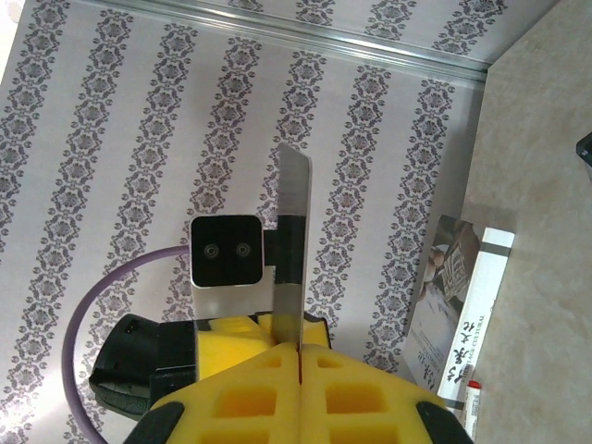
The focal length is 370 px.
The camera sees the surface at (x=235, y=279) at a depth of 0.211m.
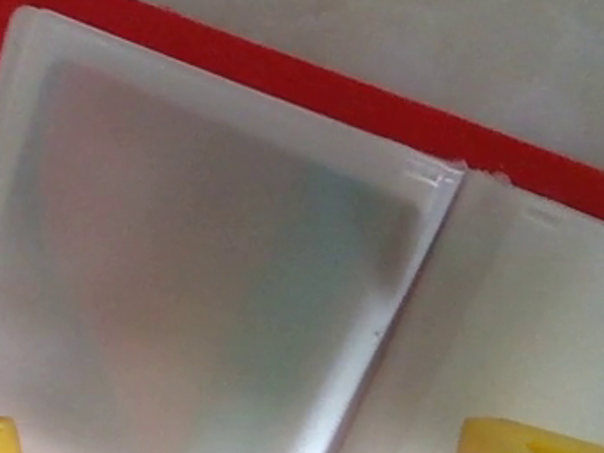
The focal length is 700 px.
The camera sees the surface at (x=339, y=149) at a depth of 0.092m.
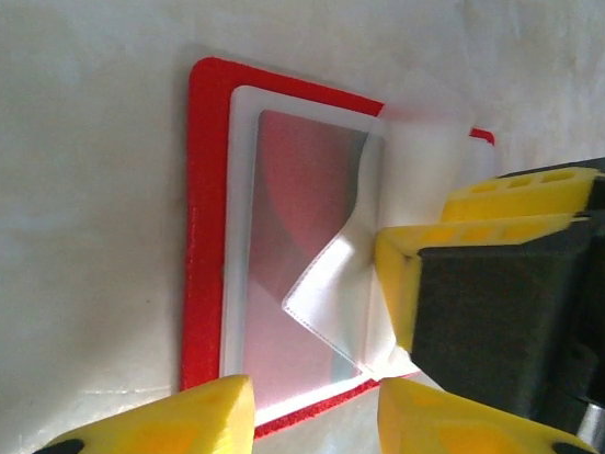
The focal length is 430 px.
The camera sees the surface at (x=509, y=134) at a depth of 0.225m.
